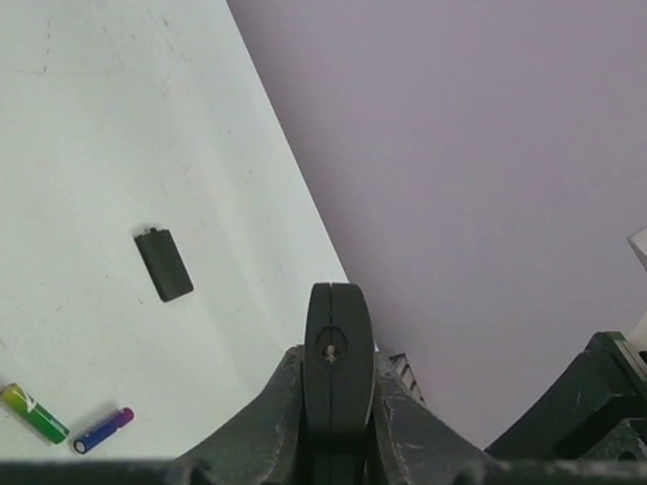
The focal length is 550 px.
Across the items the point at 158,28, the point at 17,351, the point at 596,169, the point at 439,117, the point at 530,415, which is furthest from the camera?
the point at 439,117

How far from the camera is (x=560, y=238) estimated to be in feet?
2.349

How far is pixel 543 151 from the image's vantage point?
70.2 cm

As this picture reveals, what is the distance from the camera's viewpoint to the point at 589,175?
2.248ft

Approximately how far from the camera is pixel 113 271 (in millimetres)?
405

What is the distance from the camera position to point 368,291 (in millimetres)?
835

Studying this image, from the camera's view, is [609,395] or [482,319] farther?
[482,319]

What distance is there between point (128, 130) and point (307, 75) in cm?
37.2

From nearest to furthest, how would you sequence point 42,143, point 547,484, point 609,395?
point 547,484, point 609,395, point 42,143

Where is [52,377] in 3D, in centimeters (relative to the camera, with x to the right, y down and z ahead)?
(-16.4, 8.2, 33.3)

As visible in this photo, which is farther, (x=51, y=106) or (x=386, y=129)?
(x=386, y=129)

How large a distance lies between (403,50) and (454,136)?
5.16 inches

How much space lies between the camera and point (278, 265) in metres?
0.613

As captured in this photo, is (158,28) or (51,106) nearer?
(51,106)

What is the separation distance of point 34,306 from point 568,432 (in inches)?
12.07

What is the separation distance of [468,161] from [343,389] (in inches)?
26.94

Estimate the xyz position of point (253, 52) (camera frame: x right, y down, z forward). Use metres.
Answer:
(-0.100, -0.271, 0.813)

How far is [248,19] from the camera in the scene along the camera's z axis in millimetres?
805

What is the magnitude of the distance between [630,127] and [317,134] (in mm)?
408

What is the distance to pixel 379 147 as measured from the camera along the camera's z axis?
0.780 meters

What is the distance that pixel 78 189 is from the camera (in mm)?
405

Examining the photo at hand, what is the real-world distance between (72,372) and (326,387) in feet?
0.980

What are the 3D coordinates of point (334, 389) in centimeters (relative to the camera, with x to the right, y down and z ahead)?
(0.2, 2.7, 9.8)
